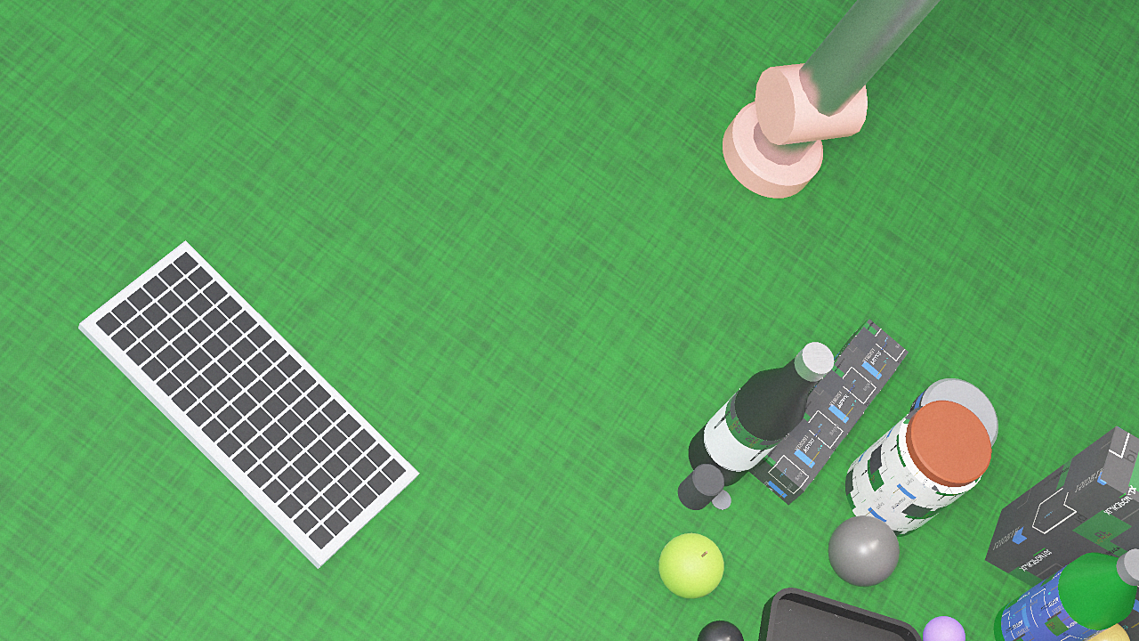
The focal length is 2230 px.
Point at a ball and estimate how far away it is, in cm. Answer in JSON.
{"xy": [863, 551], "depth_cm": 206.3}
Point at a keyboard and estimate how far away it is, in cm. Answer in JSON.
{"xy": [249, 402], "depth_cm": 197.5}
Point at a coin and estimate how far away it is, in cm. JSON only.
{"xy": [722, 500], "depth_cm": 210.6}
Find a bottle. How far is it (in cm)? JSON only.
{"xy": [1073, 601], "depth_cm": 202.0}
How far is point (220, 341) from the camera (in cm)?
199.1
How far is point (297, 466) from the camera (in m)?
1.964
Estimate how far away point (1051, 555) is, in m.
2.122
